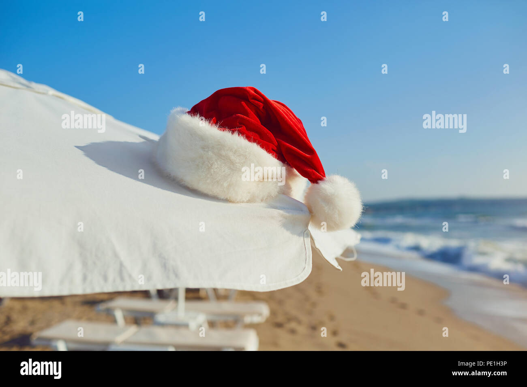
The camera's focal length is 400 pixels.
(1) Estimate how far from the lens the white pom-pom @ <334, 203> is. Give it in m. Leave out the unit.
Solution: 0.691
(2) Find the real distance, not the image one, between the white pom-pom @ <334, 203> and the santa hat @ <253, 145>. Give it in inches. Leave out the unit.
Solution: 6.8
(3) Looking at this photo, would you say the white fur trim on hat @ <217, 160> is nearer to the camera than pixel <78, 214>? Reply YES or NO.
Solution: NO
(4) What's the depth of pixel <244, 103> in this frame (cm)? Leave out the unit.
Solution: 76.8
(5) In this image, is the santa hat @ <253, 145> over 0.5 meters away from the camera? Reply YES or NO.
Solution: YES
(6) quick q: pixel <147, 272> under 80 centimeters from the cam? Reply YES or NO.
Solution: YES
